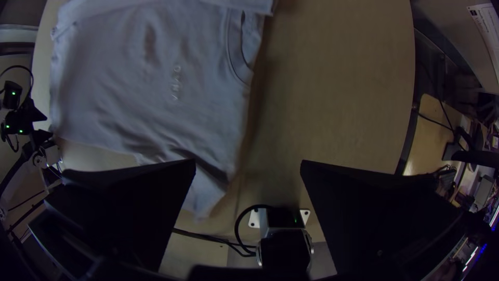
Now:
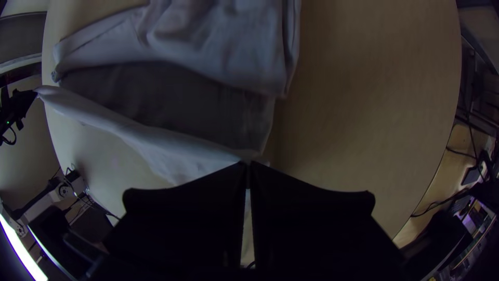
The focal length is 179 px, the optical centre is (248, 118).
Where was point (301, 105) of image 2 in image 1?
[283, 31]
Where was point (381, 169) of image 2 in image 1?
[358, 95]
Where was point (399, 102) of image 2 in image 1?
[359, 38]
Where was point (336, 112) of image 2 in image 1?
[310, 38]
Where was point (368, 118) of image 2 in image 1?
[336, 46]
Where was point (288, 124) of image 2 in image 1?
[274, 44]
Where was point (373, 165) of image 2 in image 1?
[349, 89]
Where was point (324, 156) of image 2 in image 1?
[305, 74]
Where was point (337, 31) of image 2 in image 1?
out of view
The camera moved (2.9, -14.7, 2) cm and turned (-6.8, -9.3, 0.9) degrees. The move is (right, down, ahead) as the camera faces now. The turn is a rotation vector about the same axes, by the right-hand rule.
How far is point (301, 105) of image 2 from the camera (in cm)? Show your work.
Same point in image 1: (283, 31)
Lens distortion: too large to triangulate
Depth by eye ≈ 19.7 cm
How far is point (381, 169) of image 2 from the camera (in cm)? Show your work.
Same point in image 1: (358, 95)
Lens distortion: too large to triangulate
Depth by eye ≈ 20.3 cm
